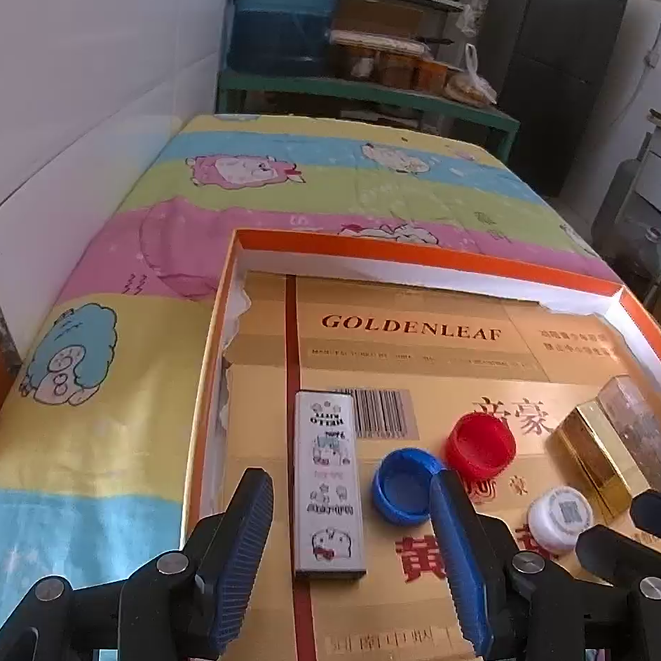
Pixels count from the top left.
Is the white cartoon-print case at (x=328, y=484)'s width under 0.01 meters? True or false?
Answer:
false
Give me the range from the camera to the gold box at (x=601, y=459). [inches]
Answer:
Roughly 7.3 inches from the viewpoint.
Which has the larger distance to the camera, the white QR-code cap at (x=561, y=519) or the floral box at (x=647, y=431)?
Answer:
It would be the floral box.
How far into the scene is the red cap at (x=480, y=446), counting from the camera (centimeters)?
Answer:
It's 18.9 centimeters away.
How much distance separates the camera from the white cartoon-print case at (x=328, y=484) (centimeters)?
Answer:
About 15.5 centimeters.
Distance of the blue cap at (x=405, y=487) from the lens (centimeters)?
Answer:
Depth: 16.8 centimeters.
